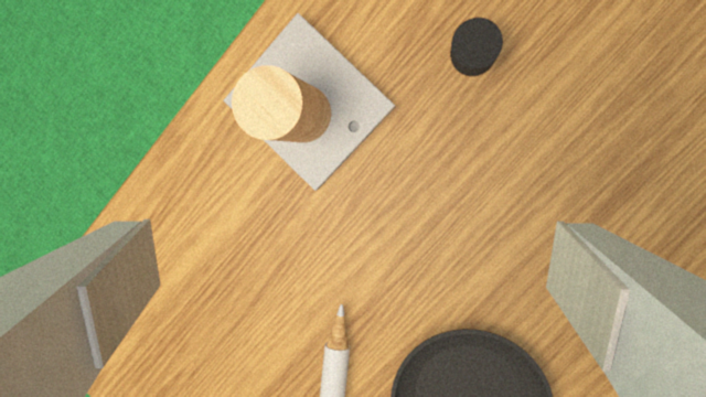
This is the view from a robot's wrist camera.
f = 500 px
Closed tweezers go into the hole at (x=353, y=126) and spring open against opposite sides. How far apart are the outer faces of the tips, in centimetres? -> 0.7 cm
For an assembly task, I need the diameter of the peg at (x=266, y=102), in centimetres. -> 3.6 cm
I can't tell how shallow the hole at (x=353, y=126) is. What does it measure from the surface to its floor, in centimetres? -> 0.7 cm
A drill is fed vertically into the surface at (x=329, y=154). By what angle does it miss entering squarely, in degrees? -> 0 degrees
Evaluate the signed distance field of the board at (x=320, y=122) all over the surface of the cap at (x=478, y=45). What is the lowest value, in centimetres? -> 4.2 cm
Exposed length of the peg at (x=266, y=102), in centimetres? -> 6.7 cm
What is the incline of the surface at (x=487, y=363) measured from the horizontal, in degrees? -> 0 degrees
